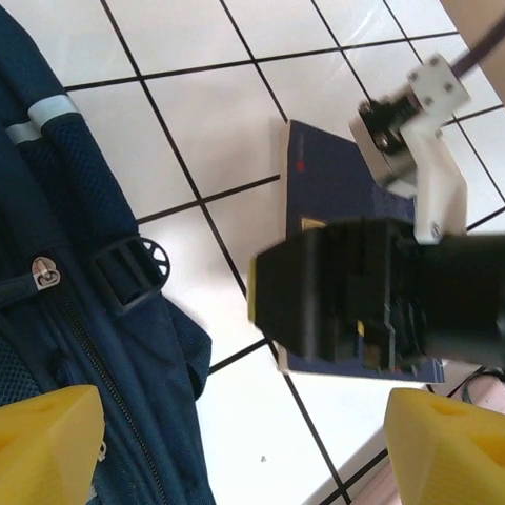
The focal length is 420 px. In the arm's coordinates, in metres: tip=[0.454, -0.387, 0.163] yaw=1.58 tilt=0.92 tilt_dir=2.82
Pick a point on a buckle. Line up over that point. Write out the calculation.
Buckle: pixel (129, 268)
Going straight down, the gripper lands at: (146, 416)
Gap right in the image ≈ -0.014 m
Gap up in the image ≈ 0.068 m
Image right, in the arm's axes = (cos(yaw), sin(yaw)) = (cos(1.58), sin(1.58)) = (-0.009, 1.000)
Image up, in the arm's axes = (-sin(yaw), cos(yaw)) = (-1.000, -0.009)
Move = gap right · image right + gap up · image up = -0.014 · (-0.009, 1.000) + 0.068 · (-1.000, -0.009) = (-0.068, -0.015) m
Target = tip + move = (0.454, -0.387) + (-0.068, -0.015) = (0.386, -0.402) m
Length of the move = √((-0.068)² + (-0.015)²) = 0.070 m
Lined up to begin with (within 0.02 m)? 0.070 ≥ 0.02, so no
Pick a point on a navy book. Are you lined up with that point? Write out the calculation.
Navy book: pixel (330, 186)
Going straight down, the gripper lands at: (146, 416)
Gap right in the image ≈ 0.130 m
Gap up in the image ≈ 0.165 m
Image right, in the arm's axes = (cos(yaw), sin(yaw)) = (cos(1.58), sin(1.58)) = (-0.009, 1.000)
Image up, in the arm's axes = (-sin(yaw), cos(yaw)) = (-1.000, -0.009)
Move = gap right · image right + gap up · image up = 0.130 · (-0.009, 1.000) + 0.165 · (-1.000, -0.009) = (-0.166, 0.129) m
Target = tip + move = (0.454, -0.387) + (-0.166, 0.129) = (0.288, -0.258) m
Length of the move = √((-0.166)² + 0.129²) = 0.210 m
Lined up (within 0.02 m)? 0.210 ≥ 0.02, so no
